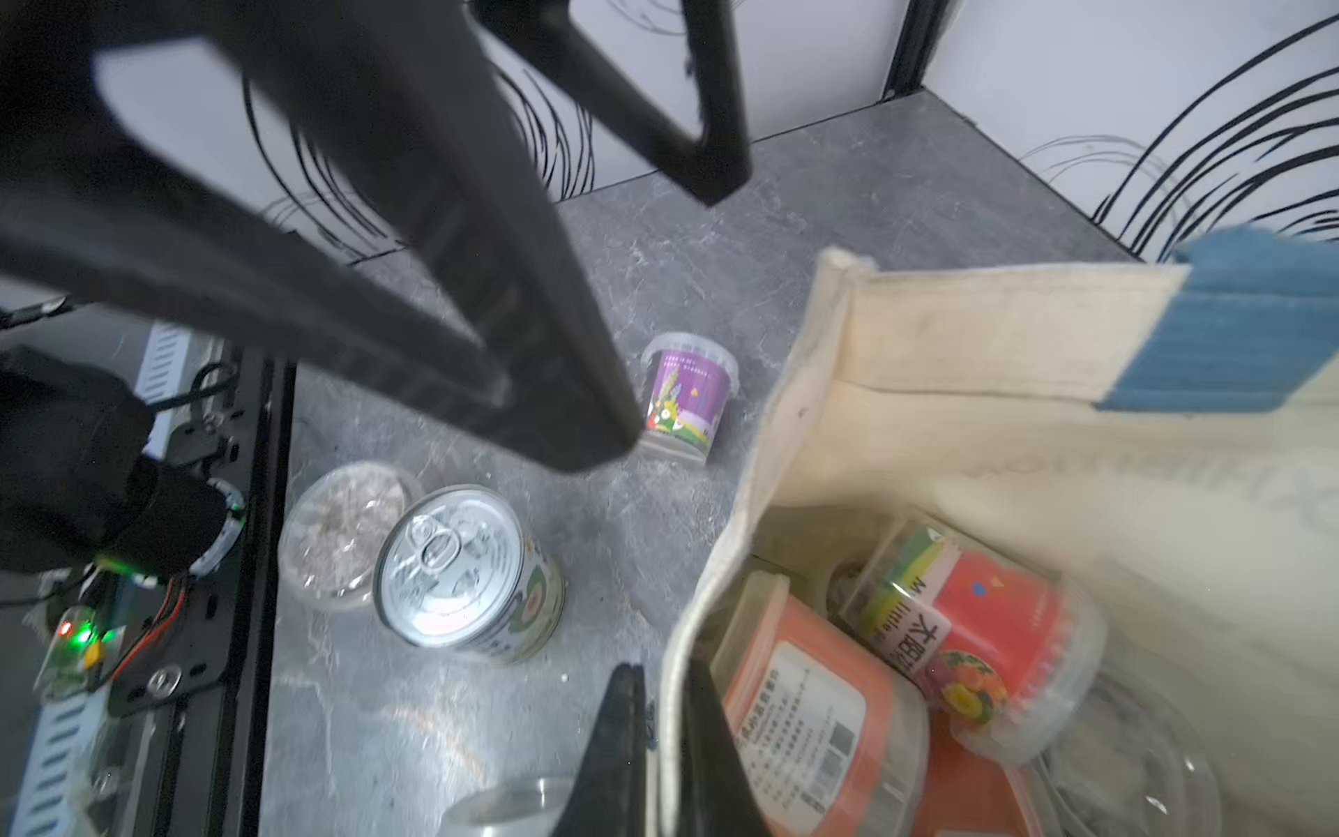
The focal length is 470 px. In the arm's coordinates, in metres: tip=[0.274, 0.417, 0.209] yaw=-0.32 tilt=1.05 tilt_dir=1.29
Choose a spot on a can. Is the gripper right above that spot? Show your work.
Can: at (448, 559)
Going straight down, the gripper lands at: (679, 724)
Offset right in the picture: about -0.112 m
Offset up in the picture: about 0.062 m
Picture right, in the arm's axes = (cos(yaw), sin(yaw)) = (cos(-0.32), sin(-0.32)) = (0.949, -0.315)
Picture up, in the arm's axes = (-sin(yaw), cos(yaw)) = (0.315, 0.949)
Move = offset right * picture right + offset up * picture up = -0.112 * (0.949, -0.315) + 0.062 * (0.315, 0.949) = (-0.087, 0.094) m
Target = tip + move = (0.274, 0.417) + (-0.087, 0.094) = (0.187, 0.511) m
Length of the move = sqrt((-0.087)^2 + 0.094^2) = 0.128 m
Lined up (within 0.02 m)? 0.128 >= 0.02, so no
